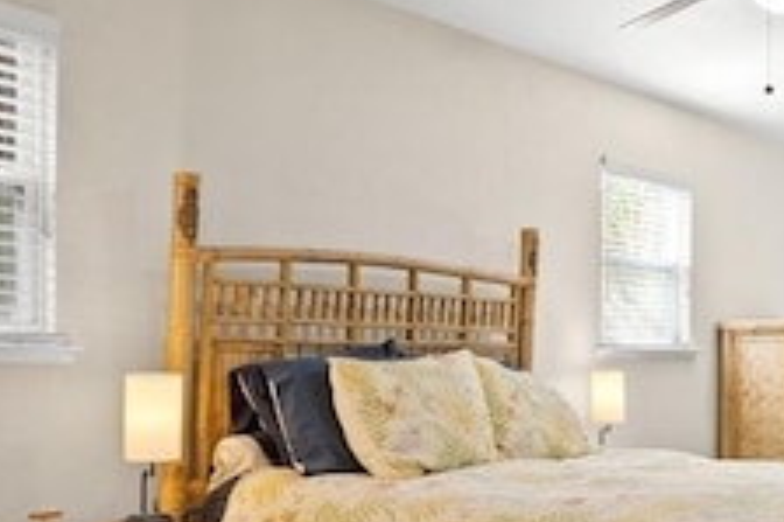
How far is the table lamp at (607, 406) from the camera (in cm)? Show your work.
Opposite edges: (605, 367), (605, 444)
Real size ~ 35.4 cm
Size in the image = 444 - 367 = 77 px
Focal length ~ 1080 px
Depth = focal length * real size / size in the image = 1080 * 35.4 / 77 = 496.5 cm
